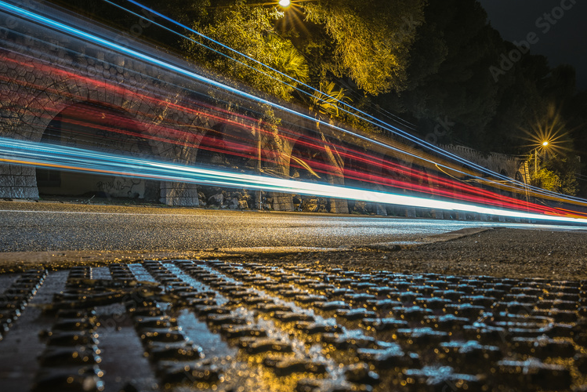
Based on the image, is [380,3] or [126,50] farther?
[380,3]

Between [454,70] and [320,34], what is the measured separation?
43.3ft

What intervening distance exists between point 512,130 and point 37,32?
3840cm

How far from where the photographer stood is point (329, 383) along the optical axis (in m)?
0.83

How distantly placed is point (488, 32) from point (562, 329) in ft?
130

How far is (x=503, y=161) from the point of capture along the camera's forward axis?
47299 millimetres

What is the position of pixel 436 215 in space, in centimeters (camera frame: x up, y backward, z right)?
(-117, -3020, 879)

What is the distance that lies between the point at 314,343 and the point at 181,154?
15034mm

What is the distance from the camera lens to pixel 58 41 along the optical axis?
486 inches

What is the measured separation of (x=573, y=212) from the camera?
58869mm

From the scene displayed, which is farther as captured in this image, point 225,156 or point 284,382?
point 225,156

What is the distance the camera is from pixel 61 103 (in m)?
12.5

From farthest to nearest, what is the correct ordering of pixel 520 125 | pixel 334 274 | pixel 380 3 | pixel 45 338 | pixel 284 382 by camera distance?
pixel 520 125 → pixel 380 3 → pixel 334 274 → pixel 45 338 → pixel 284 382

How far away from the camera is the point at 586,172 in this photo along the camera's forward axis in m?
64.9

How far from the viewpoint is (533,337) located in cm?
112

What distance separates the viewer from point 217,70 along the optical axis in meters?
15.8

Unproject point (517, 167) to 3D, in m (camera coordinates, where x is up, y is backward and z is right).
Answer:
(2.97, -50.72, 23.29)

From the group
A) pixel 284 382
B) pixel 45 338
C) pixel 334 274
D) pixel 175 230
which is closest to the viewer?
pixel 284 382

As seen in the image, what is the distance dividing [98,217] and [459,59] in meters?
27.8

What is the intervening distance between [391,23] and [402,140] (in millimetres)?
11116

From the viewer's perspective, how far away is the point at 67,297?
1.60 metres

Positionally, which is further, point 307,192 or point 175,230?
point 307,192

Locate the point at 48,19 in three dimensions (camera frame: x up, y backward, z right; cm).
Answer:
(419, -1208, -580)
